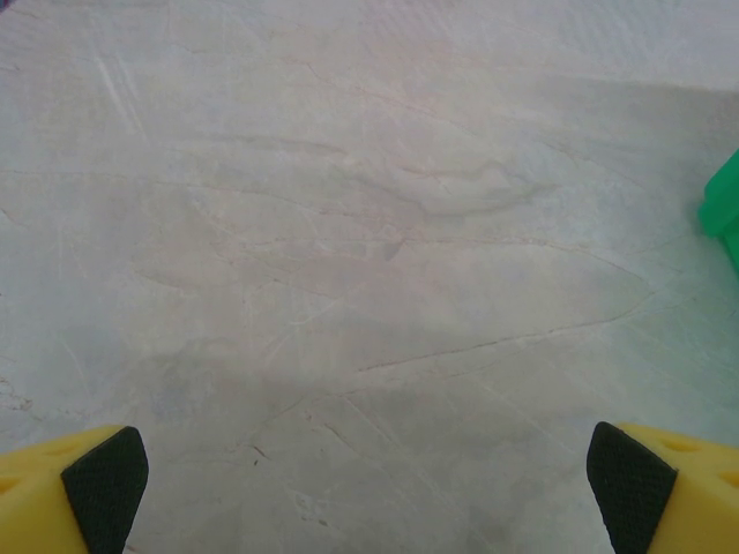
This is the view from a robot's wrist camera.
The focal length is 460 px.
(1) how far is the green bin at (x=725, y=214) in front of gripper along the direction its pointing
Solution: 0.103 m
(2) Q: lateral offset of the green bin at (x=725, y=214) from the end effector's fingertips.
Solution: right by 0.144 m
